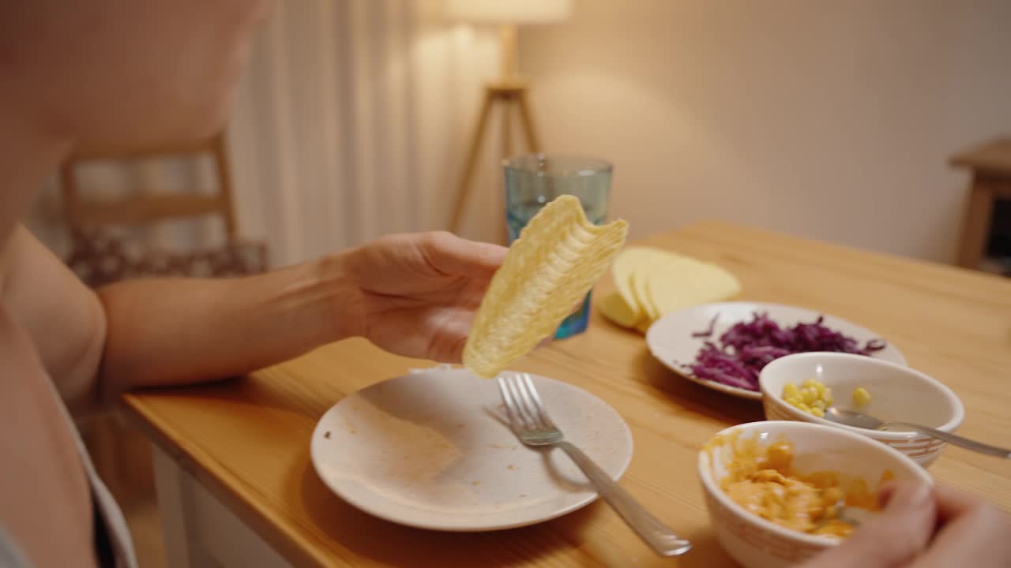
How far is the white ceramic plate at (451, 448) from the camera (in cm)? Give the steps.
Edge pixels: (310, 448), (633, 448)
True size: about 30.5 cm
Size in pixels = 633 - 310 = 323 px
Focal length: about 790 px
Distance from the camera = focal length * true size / size in pixels = 790 * 30.5 / 323 = 74.6 cm
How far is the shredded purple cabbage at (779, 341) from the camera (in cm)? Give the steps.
Edge pixels: (688, 367), (887, 345)
True size: about 24.6 cm
Size in pixels = sqrt((887 - 688)^2 + (367 - 345)^2) = 200 px
Distance from the camera = focal length * true size / size in pixels = 790 * 24.6 / 200 = 97.2 cm
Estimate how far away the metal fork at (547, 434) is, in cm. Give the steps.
Edge pixels: (496, 377), (667, 557)
True size: about 22.4 cm
Size in pixels = sqrt((667 - 496)^2 + (557 - 377)^2) = 248 px
Distance from the camera = focal length * true size / size in pixels = 790 * 22.4 / 248 = 71.4 cm
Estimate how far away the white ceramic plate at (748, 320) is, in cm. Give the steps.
Edge pixels: (649, 349), (899, 351)
True size: about 33.1 cm
Size in pixels = sqrt((899 - 649)^2 + (351 - 349)^2) = 250 px
Distance from the camera = focal length * true size / size in pixels = 790 * 33.1 / 250 = 104.6 cm
